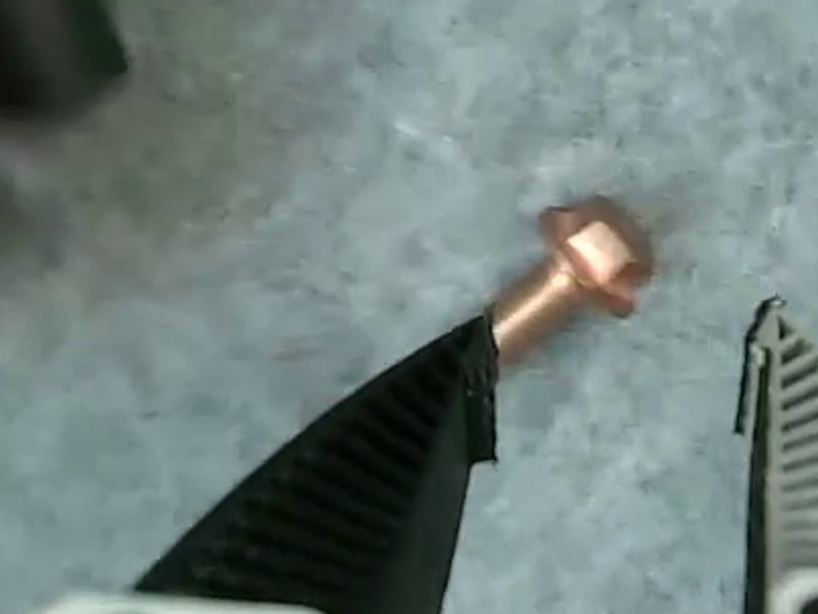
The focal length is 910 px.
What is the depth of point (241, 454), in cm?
16.0
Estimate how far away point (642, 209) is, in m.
0.148
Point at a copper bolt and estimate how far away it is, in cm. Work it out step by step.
Pixel: (596, 264)
Opposite edges: (540, 216), (578, 310)
Size in the image = sqrt((578 - 540)^2 + (310 - 216)^2) = 101 px
Physical size ≈ 1.6 cm
Distance from the camera = focal length * physical size / size in the image = 910 * 1.6 / 101 = 14.4 cm
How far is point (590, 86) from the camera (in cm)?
13.8
